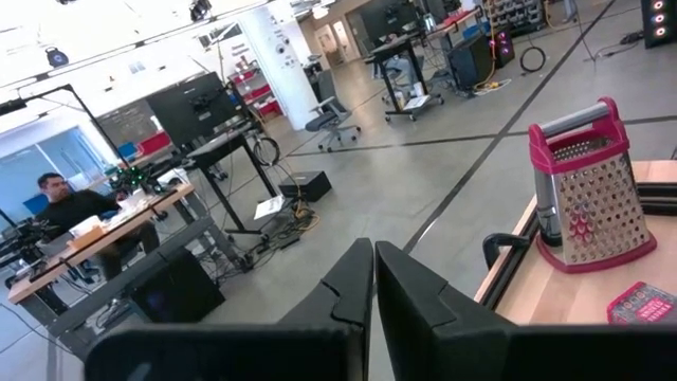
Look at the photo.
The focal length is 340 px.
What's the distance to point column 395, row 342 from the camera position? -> 8.3 cm.
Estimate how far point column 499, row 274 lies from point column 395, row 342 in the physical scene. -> 57.7 cm.
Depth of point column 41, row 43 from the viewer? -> 400.1 cm.
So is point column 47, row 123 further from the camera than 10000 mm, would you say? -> No.
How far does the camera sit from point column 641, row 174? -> 65.4 cm.
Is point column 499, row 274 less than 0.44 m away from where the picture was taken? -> No.
